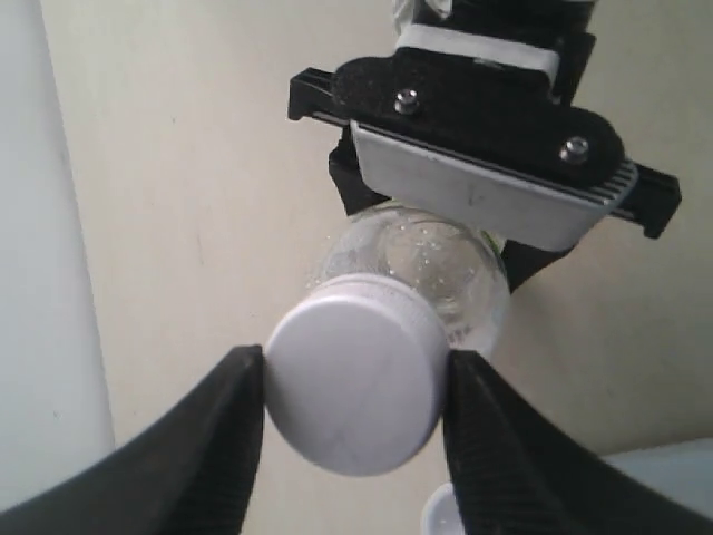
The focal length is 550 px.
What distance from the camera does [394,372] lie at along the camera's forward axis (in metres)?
0.110

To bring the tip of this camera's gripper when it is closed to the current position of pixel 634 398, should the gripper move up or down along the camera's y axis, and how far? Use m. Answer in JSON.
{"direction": "down", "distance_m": 0.048}

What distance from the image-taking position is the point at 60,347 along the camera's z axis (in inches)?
19.35

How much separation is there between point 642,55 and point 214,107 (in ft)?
1.029

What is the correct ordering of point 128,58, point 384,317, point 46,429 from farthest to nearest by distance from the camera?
point 128,58, point 46,429, point 384,317

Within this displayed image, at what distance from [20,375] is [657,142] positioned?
0.489 meters

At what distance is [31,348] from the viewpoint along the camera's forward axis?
469 millimetres

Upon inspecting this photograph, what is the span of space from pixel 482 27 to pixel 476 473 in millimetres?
134

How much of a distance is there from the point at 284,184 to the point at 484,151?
284 millimetres

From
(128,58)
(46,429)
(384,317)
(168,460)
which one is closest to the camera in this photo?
(168,460)

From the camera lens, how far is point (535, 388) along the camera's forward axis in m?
0.309

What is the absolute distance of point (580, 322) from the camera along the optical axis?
0.983 feet

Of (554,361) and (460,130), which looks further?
(554,361)

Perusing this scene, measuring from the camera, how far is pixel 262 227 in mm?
420

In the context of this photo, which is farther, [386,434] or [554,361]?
[554,361]

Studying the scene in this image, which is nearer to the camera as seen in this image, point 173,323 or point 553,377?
point 553,377

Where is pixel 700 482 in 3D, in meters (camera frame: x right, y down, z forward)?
(0.166, 0.115, 0.265)

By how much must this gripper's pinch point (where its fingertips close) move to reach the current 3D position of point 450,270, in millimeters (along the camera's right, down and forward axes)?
(29, -23, 53)

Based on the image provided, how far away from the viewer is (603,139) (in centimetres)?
13.9

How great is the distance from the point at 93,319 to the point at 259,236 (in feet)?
0.718

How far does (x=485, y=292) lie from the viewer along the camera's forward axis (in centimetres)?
17.9

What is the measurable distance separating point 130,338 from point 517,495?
18.40 inches

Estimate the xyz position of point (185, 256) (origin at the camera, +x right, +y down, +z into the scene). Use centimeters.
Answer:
(-14.1, 1.2, 46.0)

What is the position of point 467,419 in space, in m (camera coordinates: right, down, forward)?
(0.022, 0.034, 0.107)

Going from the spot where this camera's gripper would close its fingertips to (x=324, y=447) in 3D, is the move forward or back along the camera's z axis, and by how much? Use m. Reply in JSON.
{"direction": "back", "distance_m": 0.042}

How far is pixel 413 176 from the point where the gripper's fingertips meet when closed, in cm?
6.5

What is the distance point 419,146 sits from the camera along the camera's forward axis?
149 mm
